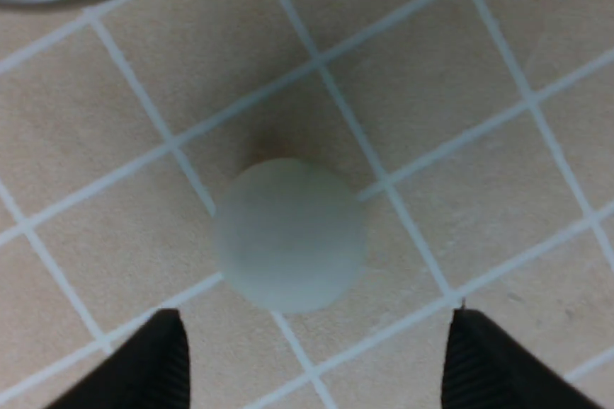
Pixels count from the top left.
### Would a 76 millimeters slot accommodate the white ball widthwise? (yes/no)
yes

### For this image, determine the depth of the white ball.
approximately 161 millimeters

